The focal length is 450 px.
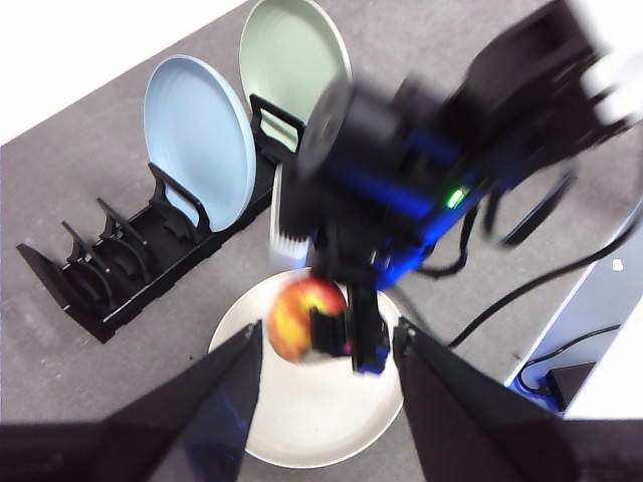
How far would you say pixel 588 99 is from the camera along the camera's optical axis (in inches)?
8.69

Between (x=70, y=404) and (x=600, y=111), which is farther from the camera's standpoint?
(x=70, y=404)

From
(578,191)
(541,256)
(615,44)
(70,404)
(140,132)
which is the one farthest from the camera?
(140,132)

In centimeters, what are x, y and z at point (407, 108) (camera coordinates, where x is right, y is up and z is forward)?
(4.0, 6.8, 23.4)

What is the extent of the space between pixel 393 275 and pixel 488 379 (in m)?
0.193

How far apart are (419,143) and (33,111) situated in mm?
746

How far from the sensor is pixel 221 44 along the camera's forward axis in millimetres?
820

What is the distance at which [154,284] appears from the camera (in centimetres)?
51.7

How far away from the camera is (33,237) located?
60.3cm

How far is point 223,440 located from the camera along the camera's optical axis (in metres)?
0.097

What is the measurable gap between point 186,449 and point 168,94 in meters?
0.541

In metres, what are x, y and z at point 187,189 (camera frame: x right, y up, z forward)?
(-0.178, 0.066, 0.577)

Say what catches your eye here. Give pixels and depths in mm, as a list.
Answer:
- blue plate [196, 132]: 547 mm
- pale green plate [292, 55]: 587 mm

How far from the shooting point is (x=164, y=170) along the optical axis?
22.67 inches

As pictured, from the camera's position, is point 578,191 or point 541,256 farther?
point 578,191

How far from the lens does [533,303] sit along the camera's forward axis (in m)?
0.481

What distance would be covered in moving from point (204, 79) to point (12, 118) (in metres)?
0.430

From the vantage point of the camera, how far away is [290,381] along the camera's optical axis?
452mm
